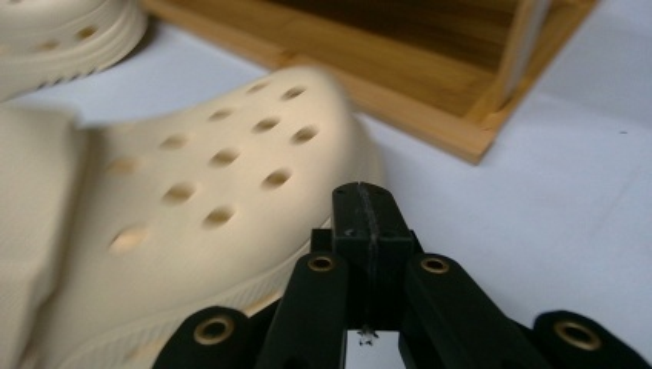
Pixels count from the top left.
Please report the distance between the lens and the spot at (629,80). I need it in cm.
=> 20.3 cm
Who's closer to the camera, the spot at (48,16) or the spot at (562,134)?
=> the spot at (562,134)
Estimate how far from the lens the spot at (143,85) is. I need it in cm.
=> 29.0 cm
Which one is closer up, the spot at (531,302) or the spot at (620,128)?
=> the spot at (531,302)
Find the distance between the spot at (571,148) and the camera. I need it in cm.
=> 18.3 cm
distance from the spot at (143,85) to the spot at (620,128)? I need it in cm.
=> 34.4 cm
